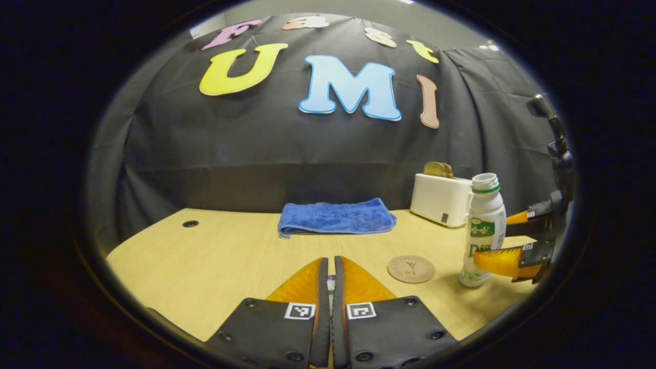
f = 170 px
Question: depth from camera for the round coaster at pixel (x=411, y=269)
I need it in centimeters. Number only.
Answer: 24.5

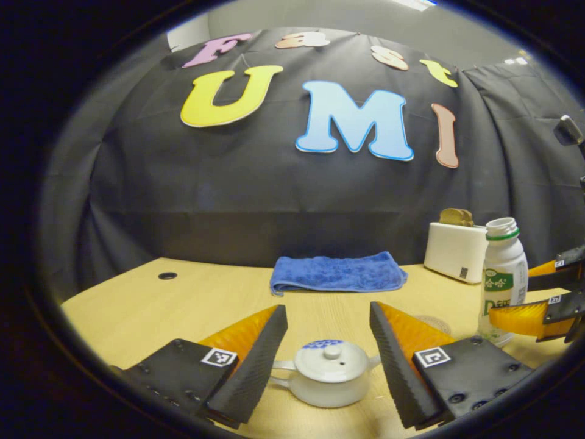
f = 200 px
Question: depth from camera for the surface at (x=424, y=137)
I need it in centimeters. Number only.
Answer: 52.4

